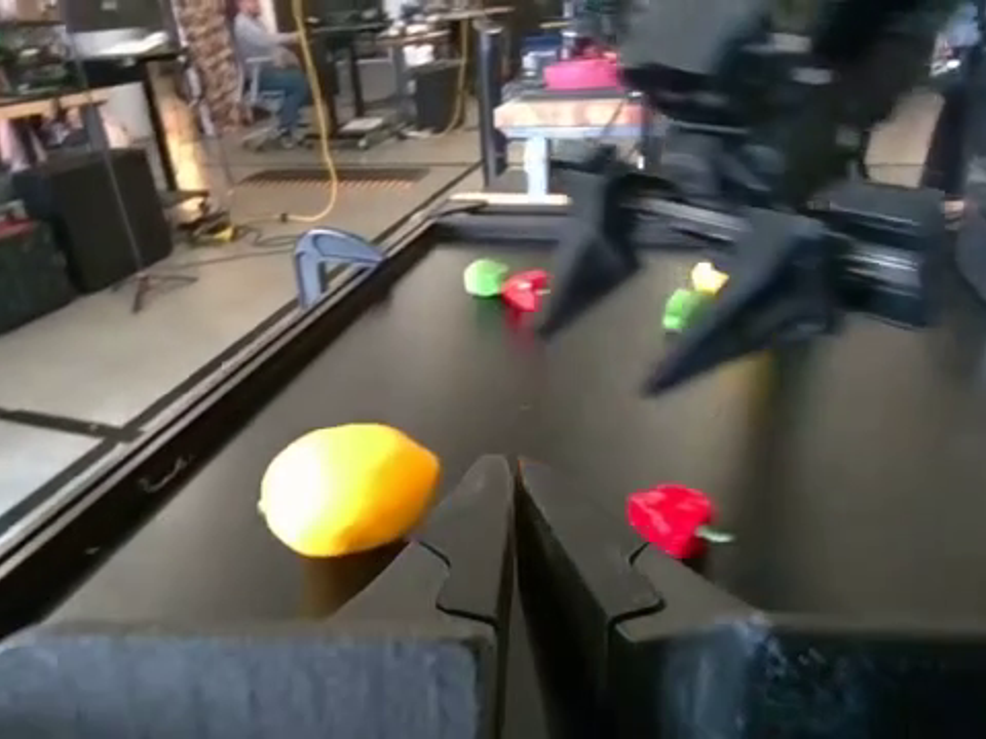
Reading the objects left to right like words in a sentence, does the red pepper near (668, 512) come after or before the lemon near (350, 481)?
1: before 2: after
2
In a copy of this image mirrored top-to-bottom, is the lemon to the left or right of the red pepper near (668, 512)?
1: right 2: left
2
